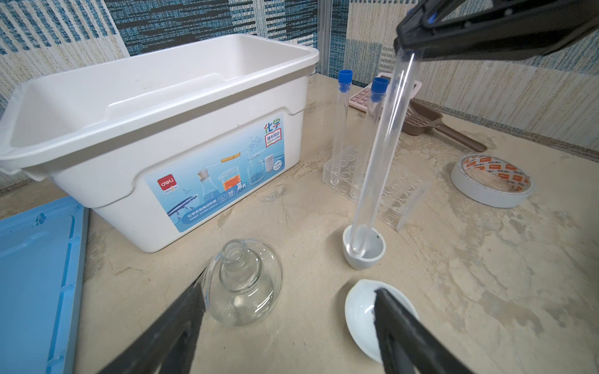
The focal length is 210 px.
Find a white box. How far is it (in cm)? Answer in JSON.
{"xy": [100, 126], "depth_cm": 16.1}
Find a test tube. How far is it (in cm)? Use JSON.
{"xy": [408, 59], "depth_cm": 12.8}
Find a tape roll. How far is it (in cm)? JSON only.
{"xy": [494, 198], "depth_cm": 29.0}
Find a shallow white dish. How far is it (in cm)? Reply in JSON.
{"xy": [360, 298], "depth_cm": 21.0}
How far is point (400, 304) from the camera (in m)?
0.079
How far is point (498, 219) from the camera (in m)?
0.284
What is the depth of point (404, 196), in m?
0.320
